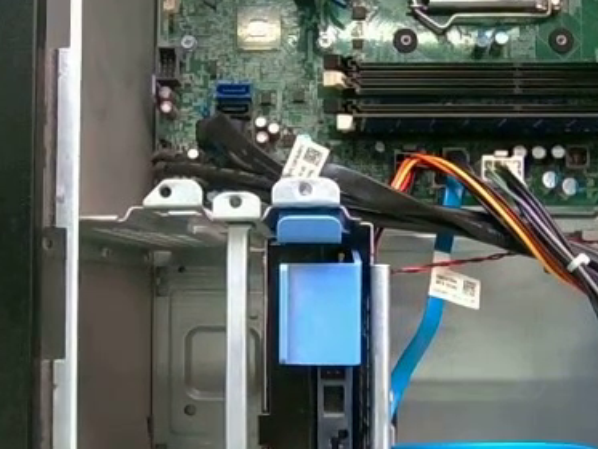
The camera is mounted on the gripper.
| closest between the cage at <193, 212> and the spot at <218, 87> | the cage at <193, 212> |
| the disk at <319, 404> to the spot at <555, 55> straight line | 22 centimetres |
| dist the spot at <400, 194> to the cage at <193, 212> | 9 centimetres |
